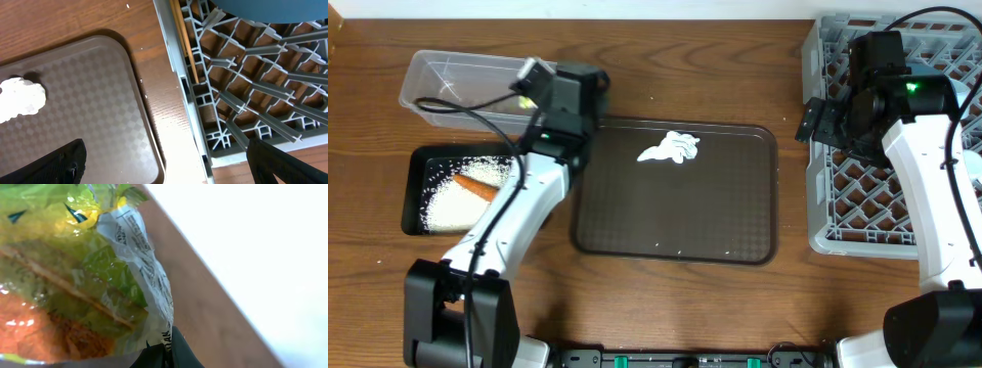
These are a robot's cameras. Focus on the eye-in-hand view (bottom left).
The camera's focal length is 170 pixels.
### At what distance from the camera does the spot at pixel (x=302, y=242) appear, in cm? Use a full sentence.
From where the picture was taken, the spot at pixel (x=302, y=242) is about 28.7 centimetres away.

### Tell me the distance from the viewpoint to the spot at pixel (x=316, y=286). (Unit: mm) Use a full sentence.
In camera coordinates, the spot at pixel (x=316, y=286) has a depth of 316 millimetres.

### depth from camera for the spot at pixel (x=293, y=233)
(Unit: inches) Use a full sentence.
Along the camera's viewing axis, the spot at pixel (x=293, y=233) is 11.3 inches out.

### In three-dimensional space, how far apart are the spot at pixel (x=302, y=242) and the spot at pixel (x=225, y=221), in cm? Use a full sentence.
The distance separating the spot at pixel (x=302, y=242) and the spot at pixel (x=225, y=221) is roughly 13.7 centimetres.

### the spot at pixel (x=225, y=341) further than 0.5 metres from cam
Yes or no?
No.

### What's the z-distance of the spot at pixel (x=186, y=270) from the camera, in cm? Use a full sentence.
In camera coordinates, the spot at pixel (x=186, y=270) has a depth of 38.1 centimetres.

